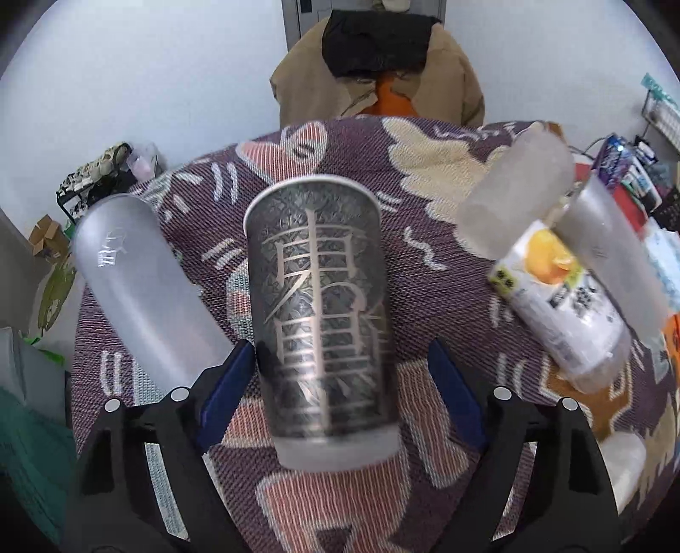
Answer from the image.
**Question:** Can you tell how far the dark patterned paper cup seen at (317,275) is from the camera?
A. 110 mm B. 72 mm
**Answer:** A. 110 mm

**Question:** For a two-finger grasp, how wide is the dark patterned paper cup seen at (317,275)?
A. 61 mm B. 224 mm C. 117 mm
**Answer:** A. 61 mm

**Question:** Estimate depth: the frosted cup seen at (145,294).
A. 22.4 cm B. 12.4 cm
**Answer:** B. 12.4 cm

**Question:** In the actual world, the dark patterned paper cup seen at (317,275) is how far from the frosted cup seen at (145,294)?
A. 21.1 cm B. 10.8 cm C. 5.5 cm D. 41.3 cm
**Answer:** B. 10.8 cm

